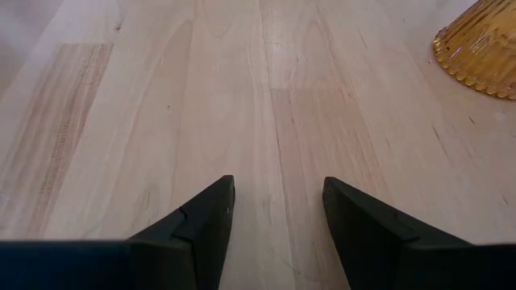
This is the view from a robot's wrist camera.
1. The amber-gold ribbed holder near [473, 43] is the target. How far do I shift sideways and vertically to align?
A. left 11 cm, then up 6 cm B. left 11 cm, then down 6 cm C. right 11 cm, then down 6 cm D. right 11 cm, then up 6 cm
D
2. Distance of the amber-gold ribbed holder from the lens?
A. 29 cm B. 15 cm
B
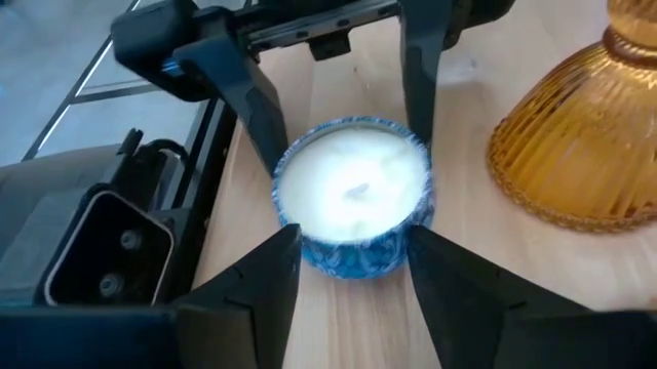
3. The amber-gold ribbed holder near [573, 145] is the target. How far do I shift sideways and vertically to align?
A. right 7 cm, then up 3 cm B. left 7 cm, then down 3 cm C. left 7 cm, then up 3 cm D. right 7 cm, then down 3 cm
A
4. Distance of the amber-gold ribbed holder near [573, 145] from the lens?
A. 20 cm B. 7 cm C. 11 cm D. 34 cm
C
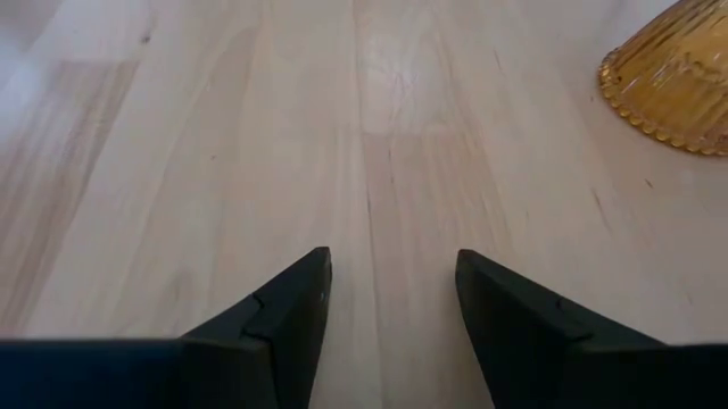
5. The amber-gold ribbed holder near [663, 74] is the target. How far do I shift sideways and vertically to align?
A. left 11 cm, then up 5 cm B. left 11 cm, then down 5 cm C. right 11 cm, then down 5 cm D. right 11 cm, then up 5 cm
D
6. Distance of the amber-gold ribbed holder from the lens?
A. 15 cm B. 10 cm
A
